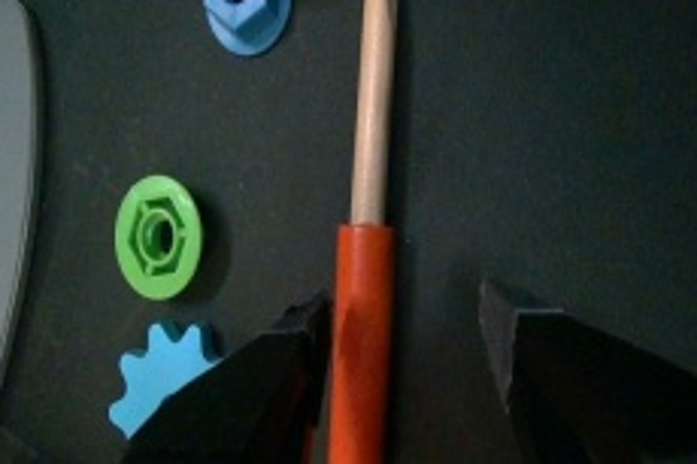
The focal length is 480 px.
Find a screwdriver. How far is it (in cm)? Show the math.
Location: (359, 262)
Edge pixels: (340, 228), (392, 229)
Size in pixels = √((392 - 340)² + (229 - 228)²) = 52 px
True size ≈ 1.6 cm
Depth = focal length × true size / size in pixels = 480 × 1.6 / 52 = 14.8 cm
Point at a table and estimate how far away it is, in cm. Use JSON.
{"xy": [586, 80], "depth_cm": 14.9}
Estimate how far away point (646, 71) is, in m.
0.147
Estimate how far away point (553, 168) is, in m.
0.151
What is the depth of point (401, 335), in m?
0.158
